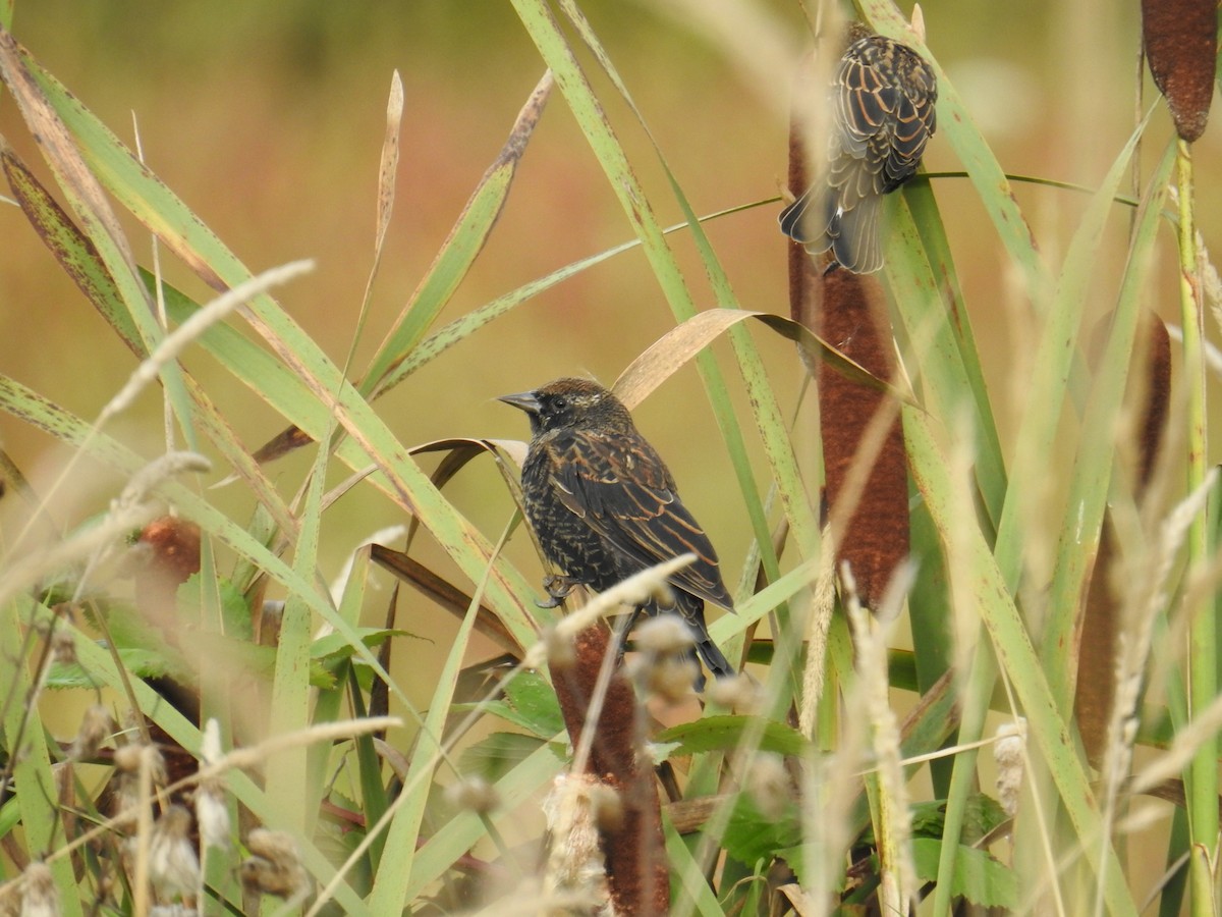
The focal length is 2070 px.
The longest measurement of the brown streaked bird at (612,503) is around 0.192 m.
The brown streaked bird at (612,503) measures 0.083 m across.
The brown streaked bird at (612,503) appears at a camera distance of 1.126 m.
